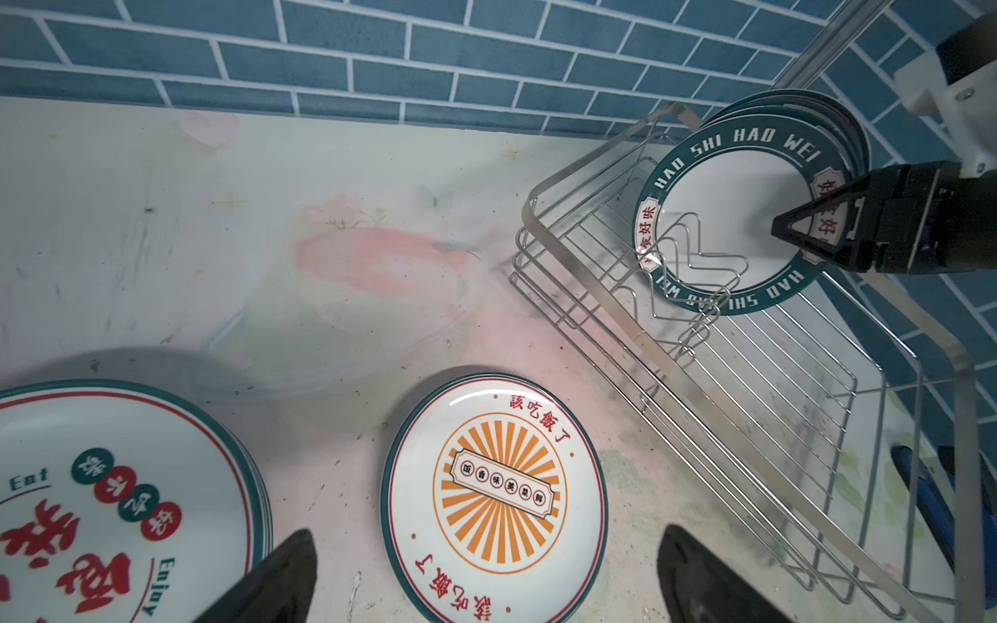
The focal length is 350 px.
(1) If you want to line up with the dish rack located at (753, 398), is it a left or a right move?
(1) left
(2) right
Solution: (2)
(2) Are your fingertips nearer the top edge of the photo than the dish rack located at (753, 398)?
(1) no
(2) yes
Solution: (1)
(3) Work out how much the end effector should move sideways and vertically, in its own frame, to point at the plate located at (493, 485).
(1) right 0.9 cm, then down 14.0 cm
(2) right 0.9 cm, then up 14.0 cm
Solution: (1)
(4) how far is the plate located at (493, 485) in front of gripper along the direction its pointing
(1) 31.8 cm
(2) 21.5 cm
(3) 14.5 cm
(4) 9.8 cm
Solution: (3)
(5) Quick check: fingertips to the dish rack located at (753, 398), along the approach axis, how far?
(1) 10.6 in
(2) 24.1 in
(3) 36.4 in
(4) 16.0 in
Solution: (1)
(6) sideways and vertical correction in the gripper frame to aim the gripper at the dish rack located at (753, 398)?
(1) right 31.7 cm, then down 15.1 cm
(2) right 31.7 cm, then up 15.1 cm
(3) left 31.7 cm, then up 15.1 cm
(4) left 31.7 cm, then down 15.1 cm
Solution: (1)
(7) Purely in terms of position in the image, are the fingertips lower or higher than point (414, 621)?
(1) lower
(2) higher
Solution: (2)
